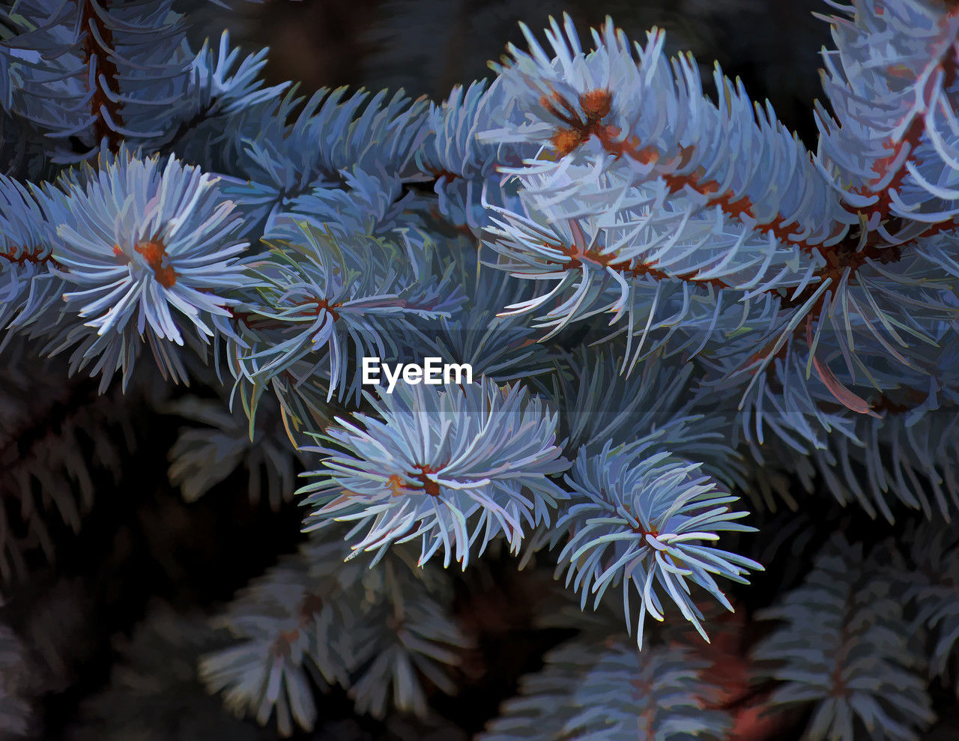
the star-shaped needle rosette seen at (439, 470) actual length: 5cm
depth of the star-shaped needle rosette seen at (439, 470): 16cm
